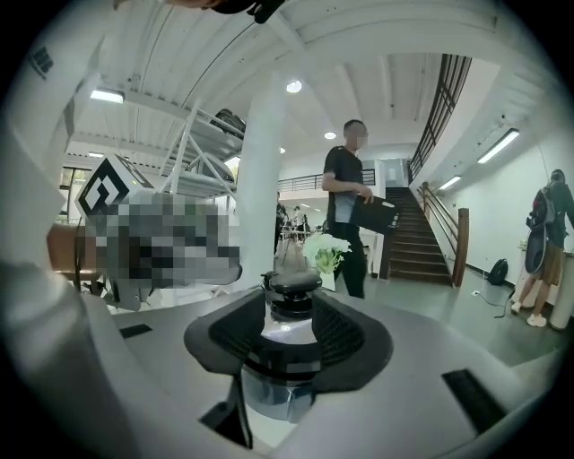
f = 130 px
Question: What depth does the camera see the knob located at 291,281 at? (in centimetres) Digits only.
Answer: 22.7

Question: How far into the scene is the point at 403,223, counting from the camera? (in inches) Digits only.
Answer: 117.2

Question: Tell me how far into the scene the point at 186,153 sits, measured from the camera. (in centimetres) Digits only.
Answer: 118.8

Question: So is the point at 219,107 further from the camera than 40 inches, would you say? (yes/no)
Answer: Yes

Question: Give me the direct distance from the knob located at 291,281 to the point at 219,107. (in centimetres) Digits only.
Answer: 253.5

